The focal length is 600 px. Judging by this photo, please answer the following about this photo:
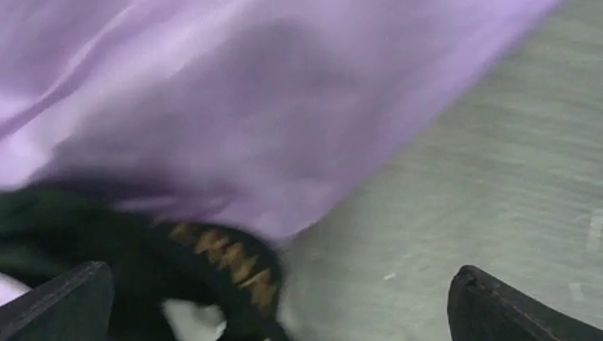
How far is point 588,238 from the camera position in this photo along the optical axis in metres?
0.242

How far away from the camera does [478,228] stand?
24.0 centimetres

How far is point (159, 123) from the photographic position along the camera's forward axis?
6.19 inches

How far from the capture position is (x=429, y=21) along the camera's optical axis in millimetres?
153

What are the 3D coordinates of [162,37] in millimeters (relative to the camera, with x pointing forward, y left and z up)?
(142, 33, 31)

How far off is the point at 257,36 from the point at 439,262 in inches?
5.44

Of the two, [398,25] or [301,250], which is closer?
[398,25]

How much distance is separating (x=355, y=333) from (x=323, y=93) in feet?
0.406

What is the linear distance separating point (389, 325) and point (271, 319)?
7.2 cm

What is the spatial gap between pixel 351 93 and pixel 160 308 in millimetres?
99

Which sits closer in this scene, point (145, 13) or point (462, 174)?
point (145, 13)

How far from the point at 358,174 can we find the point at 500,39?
2.17 inches

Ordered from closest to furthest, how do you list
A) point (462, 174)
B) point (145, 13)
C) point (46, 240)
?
point (145, 13)
point (46, 240)
point (462, 174)

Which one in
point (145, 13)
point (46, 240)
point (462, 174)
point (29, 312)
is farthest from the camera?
point (462, 174)

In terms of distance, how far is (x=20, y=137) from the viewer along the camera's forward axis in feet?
0.507

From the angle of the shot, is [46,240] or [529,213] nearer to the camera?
[46,240]

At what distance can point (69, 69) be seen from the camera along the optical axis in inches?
5.85

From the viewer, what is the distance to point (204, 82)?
0.149 metres

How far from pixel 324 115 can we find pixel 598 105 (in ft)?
0.443

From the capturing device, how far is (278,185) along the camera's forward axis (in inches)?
7.07

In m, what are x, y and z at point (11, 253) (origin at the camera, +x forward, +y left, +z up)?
(0.165, 0.082, -0.023)

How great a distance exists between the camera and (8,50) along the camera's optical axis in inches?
5.53

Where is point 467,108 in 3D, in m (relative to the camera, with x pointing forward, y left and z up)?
(0.236, -0.064, 0.024)
